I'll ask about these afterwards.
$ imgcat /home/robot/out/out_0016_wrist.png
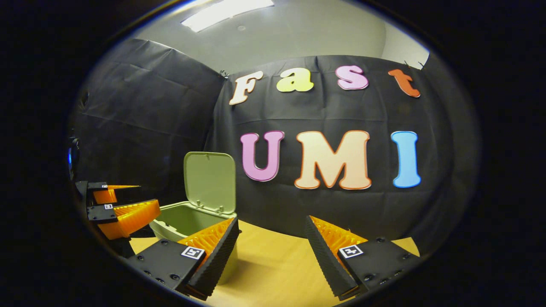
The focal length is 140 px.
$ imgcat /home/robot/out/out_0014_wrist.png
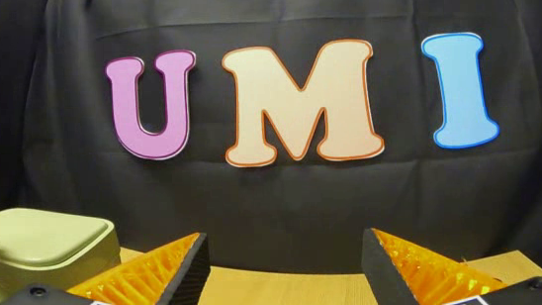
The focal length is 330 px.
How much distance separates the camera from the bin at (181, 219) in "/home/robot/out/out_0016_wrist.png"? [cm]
Approx. 31.6 cm.
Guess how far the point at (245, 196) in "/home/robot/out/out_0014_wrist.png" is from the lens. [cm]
Approx. 74.7 cm.
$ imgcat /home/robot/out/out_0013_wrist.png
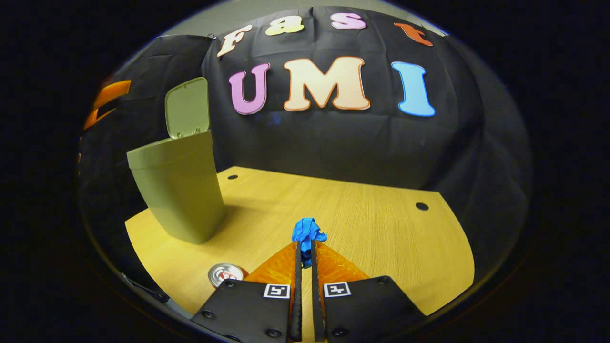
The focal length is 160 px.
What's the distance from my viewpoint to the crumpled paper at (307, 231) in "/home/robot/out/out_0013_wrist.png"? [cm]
Approx. 14.9 cm.
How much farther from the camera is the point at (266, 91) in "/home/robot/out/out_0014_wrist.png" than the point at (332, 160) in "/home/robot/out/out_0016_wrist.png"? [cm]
13.0 cm.
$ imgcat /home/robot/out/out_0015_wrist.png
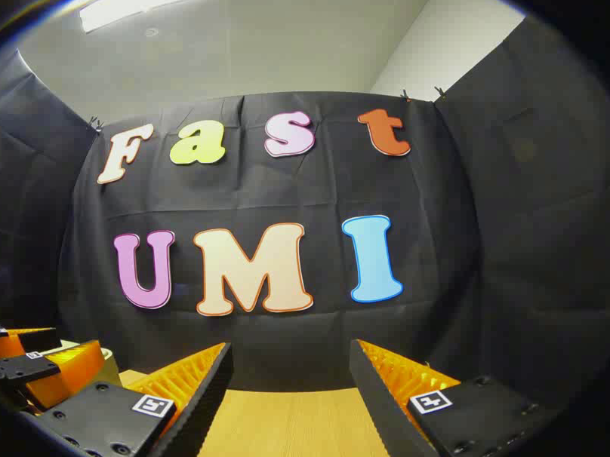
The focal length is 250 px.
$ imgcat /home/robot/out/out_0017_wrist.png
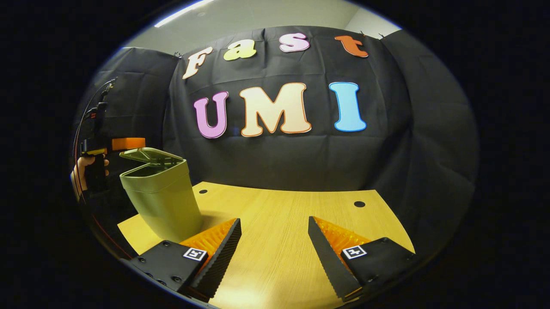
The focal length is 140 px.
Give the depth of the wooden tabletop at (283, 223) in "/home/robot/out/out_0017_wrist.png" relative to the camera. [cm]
Approx. 45.6 cm.
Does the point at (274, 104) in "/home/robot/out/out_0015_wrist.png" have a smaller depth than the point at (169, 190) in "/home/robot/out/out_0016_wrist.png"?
No.
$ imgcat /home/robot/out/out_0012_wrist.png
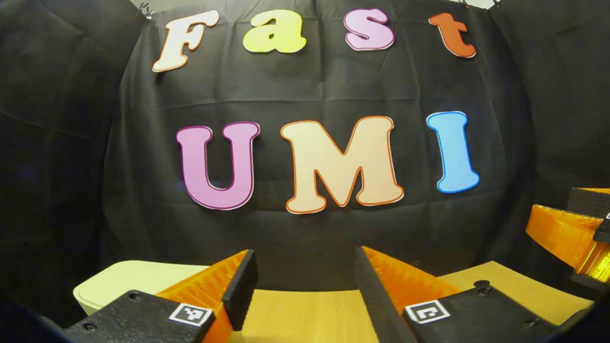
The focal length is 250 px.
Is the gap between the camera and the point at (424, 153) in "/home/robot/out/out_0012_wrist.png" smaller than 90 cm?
Yes.
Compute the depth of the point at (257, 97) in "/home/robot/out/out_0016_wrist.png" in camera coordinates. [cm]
Approx. 81.0 cm.
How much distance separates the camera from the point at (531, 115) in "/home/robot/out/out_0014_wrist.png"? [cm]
Approx. 58.2 cm.
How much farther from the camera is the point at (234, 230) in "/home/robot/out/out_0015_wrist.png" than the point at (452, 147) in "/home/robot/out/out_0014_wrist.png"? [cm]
10.3 cm.
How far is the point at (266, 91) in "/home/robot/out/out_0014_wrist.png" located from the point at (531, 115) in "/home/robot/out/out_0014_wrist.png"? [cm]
Approx. 67.5 cm.
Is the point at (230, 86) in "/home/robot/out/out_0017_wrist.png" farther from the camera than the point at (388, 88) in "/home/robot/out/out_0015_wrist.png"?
No.
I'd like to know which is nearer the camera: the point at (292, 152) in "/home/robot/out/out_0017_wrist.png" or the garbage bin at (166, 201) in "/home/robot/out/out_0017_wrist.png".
The garbage bin at (166, 201) in "/home/robot/out/out_0017_wrist.png".
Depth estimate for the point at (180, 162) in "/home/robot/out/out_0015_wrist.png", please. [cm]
Approx. 79.1 cm.
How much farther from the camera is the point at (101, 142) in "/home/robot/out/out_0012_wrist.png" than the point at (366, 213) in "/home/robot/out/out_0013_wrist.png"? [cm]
22.5 cm.
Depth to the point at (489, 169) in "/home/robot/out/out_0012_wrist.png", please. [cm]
Approx. 61.3 cm.
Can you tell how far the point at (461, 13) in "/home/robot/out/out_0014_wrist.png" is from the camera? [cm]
Approx. 60.3 cm.
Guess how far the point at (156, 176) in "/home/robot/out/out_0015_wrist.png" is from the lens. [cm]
Approx. 77.3 cm.
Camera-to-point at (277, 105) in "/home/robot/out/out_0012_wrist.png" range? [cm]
Approx. 70.3 cm.
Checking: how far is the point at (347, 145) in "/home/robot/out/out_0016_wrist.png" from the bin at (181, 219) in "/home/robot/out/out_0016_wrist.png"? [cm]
Approx. 74.1 cm.
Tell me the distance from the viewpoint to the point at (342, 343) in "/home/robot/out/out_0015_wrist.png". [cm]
Approx. 65.1 cm.
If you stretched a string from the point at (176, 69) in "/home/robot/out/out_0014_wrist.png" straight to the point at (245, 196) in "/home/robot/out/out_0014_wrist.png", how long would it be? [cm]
Approx. 38.9 cm.
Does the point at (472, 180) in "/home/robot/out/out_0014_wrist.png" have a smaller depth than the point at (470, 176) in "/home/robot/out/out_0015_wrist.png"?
Yes.
